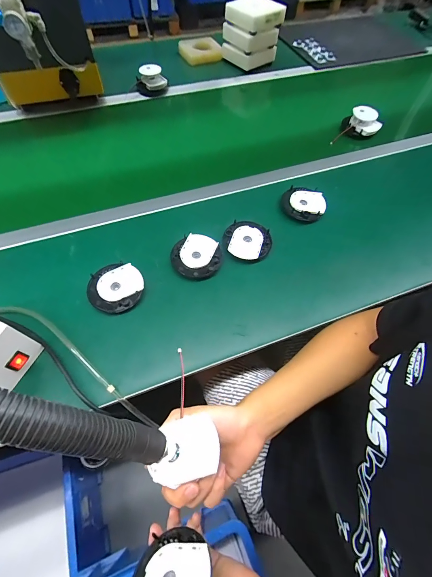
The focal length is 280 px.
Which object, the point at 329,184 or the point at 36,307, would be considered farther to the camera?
the point at 329,184

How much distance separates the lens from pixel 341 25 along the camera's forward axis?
1.217 metres

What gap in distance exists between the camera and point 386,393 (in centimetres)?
29.9

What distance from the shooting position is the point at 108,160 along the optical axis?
0.720 metres

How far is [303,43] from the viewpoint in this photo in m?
1.072

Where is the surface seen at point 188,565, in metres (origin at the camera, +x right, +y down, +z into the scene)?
(-0.030, 0.300, 0.305)

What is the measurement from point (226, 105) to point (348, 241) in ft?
2.159

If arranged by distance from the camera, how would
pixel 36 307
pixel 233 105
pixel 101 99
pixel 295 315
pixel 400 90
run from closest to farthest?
pixel 36 307 < pixel 295 315 < pixel 101 99 < pixel 233 105 < pixel 400 90

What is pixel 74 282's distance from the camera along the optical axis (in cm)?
53.2

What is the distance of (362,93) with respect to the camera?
1.016 meters

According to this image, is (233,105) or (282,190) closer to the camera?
(282,190)

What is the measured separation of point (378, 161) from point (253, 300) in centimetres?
53.6

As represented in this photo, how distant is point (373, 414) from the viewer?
1.001 feet

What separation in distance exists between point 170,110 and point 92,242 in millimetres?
571

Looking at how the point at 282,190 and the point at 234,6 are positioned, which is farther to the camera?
the point at 234,6

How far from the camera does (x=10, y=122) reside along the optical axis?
28.65 inches

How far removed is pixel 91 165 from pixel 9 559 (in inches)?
48.58

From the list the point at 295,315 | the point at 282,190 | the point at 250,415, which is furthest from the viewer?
the point at 282,190

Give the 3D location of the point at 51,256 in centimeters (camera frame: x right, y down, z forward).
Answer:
(-31.5, -6.2, 54.1)

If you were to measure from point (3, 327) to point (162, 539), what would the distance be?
328 millimetres

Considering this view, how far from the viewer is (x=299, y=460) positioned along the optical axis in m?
0.473

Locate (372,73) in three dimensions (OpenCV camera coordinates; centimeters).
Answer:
(57.5, -78.7, 103.2)

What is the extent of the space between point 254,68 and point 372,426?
1.093m
